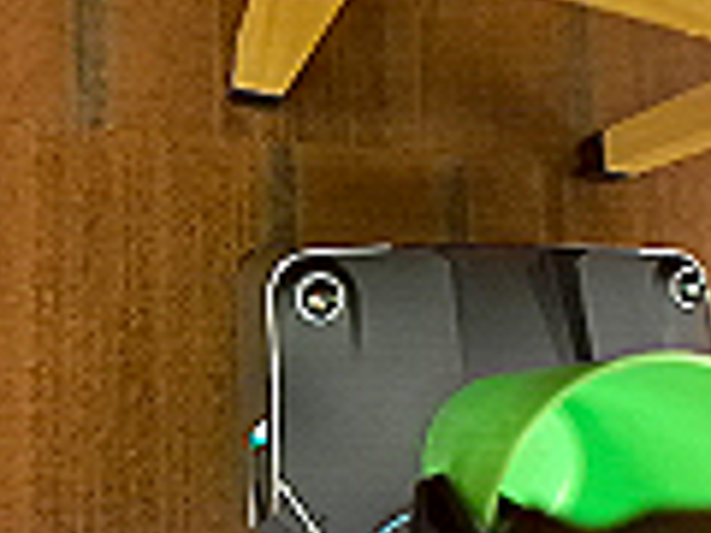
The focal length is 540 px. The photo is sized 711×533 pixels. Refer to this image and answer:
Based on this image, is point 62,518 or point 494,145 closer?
point 62,518

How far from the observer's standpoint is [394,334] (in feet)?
2.017

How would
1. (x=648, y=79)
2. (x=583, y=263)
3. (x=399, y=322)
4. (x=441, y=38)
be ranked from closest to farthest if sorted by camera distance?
(x=399, y=322) → (x=583, y=263) → (x=441, y=38) → (x=648, y=79)

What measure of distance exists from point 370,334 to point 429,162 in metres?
0.467

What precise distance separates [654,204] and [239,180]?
33.85 inches

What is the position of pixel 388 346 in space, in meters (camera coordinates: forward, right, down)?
(0.610, 0.037, 0.091)

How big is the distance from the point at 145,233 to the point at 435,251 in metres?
0.444

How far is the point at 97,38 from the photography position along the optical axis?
81.2 cm

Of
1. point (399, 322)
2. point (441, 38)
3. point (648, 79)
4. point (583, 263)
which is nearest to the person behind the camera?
point (399, 322)

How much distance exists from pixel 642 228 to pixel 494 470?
1126 millimetres

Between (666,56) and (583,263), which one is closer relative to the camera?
(583,263)

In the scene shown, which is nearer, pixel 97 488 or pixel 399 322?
pixel 399 322

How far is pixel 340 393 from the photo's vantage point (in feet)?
1.916

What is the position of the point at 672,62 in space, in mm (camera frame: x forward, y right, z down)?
(1179, 696, -450)

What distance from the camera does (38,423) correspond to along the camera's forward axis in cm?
75.9

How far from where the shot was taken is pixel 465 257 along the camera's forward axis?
0.717 meters

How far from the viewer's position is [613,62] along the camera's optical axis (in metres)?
1.126

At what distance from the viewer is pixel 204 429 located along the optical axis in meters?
0.821

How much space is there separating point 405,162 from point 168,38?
17.14 inches

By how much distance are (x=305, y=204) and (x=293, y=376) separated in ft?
1.274

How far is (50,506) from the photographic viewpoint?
75.6 cm

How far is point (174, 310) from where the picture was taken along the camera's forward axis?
32.29 inches

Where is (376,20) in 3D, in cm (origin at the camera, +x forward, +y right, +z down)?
(96.2, 3.7, -44.1)
